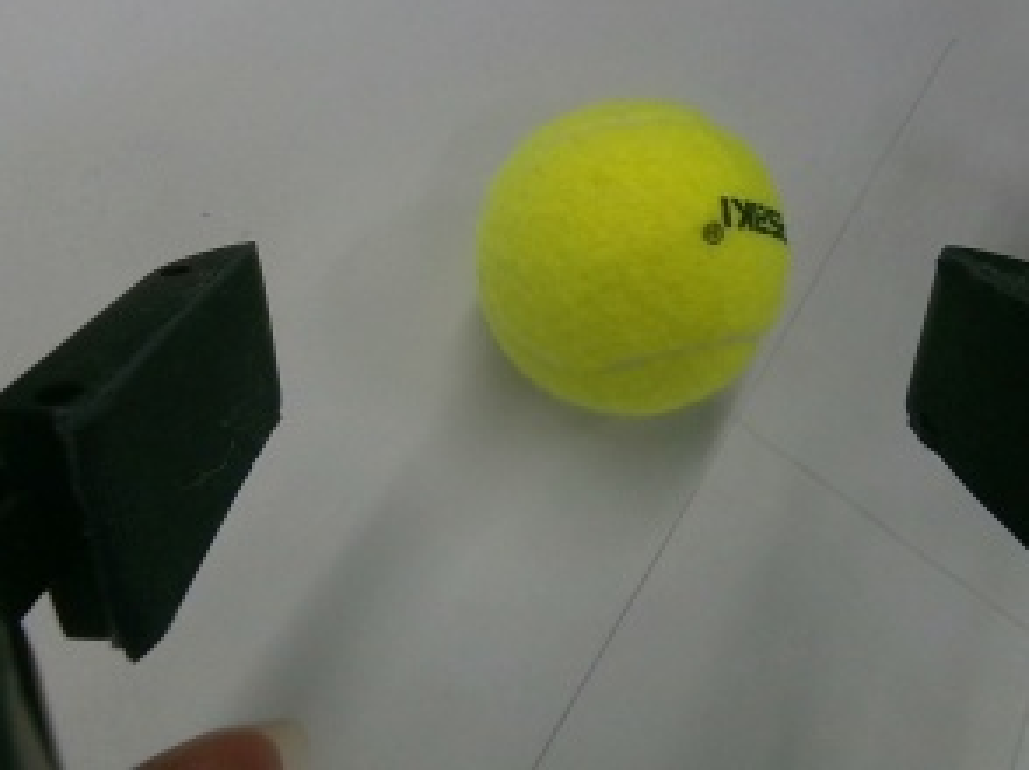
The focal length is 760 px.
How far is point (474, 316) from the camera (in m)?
0.189
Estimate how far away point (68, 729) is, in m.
0.136
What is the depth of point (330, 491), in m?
0.164
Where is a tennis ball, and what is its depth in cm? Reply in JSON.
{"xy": [635, 257], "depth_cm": 13.5}
